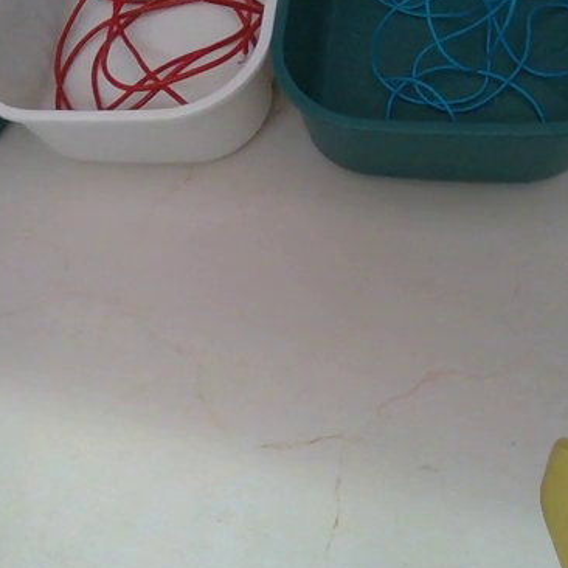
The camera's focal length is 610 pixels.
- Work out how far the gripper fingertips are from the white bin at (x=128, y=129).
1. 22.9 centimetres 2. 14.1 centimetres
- 1
